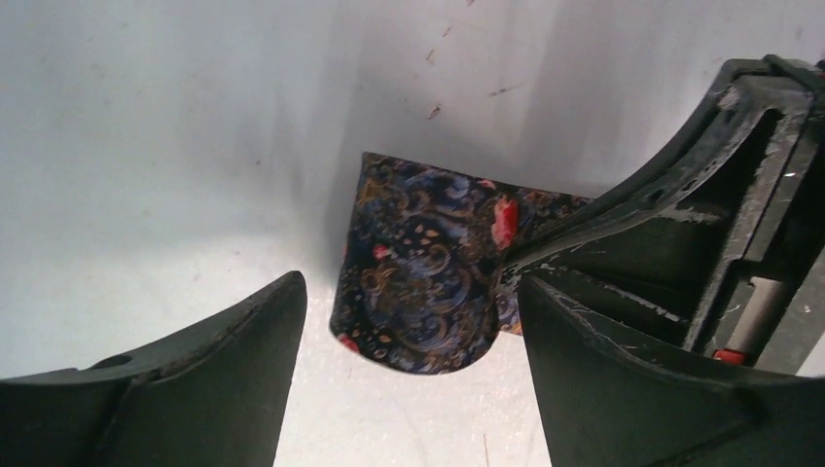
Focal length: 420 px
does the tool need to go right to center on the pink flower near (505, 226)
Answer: yes
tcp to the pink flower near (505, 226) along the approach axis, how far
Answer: 0.8 centimeters
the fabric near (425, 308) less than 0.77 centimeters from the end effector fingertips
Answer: no
